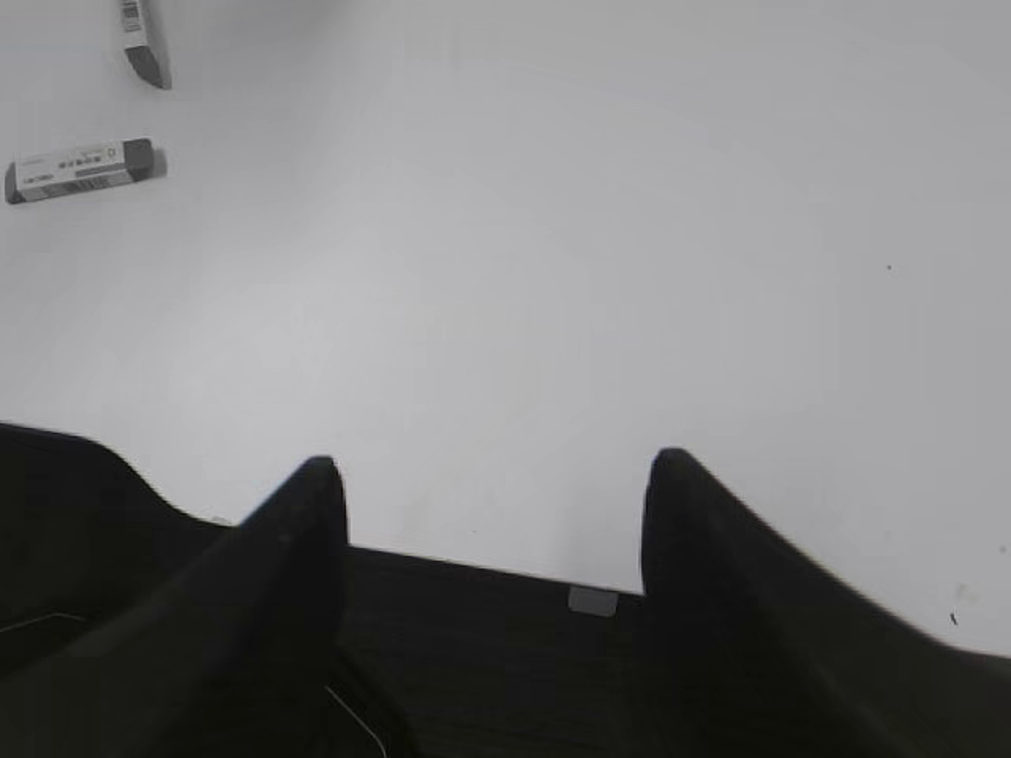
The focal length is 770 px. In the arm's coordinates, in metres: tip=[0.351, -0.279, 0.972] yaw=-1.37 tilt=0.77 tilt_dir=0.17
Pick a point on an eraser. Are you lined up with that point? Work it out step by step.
Eraser: pixel (87, 166)
Spot straight below the gripper: (480, 580)
Offset right in the picture ≈ -0.166 m
Offset up in the picture ≈ 0.171 m
Picture right, in the arm's axes = (cos(yaw), sin(yaw)) = (cos(-1.37), sin(-1.37)) = (0.199, -0.980)
Picture up, in the arm's axes = (-sin(yaw), cos(yaw)) = (0.980, 0.199)
Move = offset right × picture right + offset up × picture up = -0.166 × (0.199, -0.980) + 0.171 × (0.980, 0.199) = (0.135, 0.197) m
Goal = tip + move = (0.351, -0.279) + (0.135, 0.197) = (0.486, -0.082) m
Distance to move = √(0.135² + 0.197²) = 0.239 m
Lined up (within 0.02 m)? 0.239 ≥ 0.02, so no
